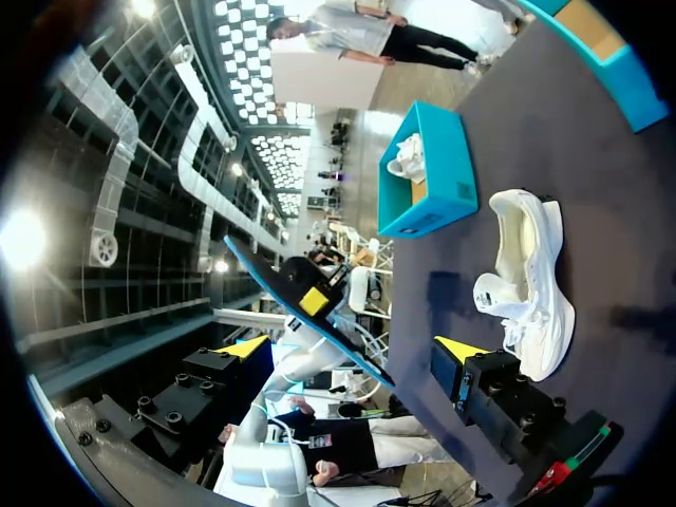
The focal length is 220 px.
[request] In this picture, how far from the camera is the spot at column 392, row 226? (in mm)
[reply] Roughly 650 mm.
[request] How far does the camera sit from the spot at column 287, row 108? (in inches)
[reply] Roughly 221.9 in.
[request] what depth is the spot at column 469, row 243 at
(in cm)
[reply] Roughly 48.3 cm.
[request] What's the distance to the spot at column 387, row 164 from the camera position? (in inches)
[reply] Roughly 30.9 in.
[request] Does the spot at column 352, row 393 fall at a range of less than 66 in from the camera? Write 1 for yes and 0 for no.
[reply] 0
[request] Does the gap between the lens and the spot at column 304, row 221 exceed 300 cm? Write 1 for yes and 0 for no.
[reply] 1
